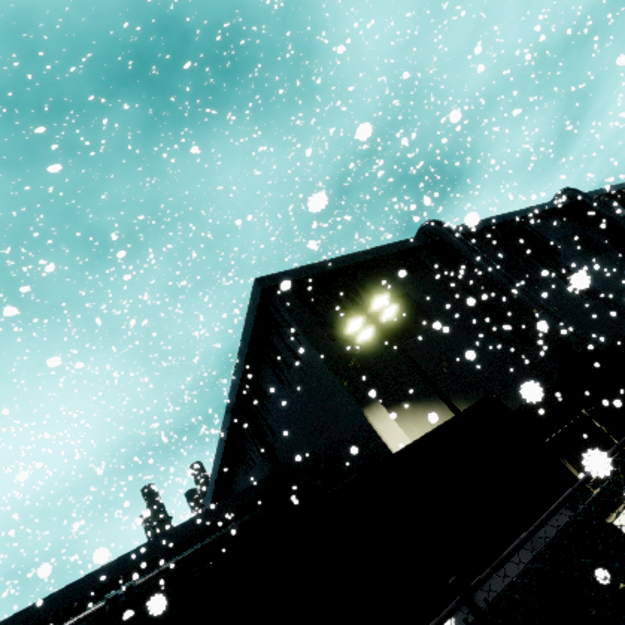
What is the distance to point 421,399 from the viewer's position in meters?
21.1

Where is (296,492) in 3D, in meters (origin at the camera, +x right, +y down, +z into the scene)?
(-0.80, 9.13, 25.95)

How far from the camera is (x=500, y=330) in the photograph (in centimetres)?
2492

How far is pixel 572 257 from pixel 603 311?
214 inches

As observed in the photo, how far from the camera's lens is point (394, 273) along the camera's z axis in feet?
88.4

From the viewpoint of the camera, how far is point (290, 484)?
27407 mm

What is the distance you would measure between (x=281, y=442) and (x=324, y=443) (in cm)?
457

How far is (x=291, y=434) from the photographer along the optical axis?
26.0m

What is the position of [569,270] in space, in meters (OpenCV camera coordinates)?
(16.89, -2.82, 31.01)

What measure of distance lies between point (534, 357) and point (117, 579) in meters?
21.6

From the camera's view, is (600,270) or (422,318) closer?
(422,318)

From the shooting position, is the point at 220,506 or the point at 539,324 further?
the point at 220,506

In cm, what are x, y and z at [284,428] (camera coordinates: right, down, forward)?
(-147, 609, 2658)

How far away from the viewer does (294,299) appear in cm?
2282

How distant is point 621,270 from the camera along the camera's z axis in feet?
110

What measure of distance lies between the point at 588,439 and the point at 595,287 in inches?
491

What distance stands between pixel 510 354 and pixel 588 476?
74.3 ft

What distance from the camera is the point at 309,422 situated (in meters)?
24.1

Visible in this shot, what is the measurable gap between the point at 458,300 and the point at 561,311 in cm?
689

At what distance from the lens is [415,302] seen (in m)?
25.7

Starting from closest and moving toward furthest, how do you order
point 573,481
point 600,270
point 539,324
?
point 539,324 → point 573,481 → point 600,270

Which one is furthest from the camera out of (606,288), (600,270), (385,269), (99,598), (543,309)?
(600,270)

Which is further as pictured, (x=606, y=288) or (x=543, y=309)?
(x=606, y=288)
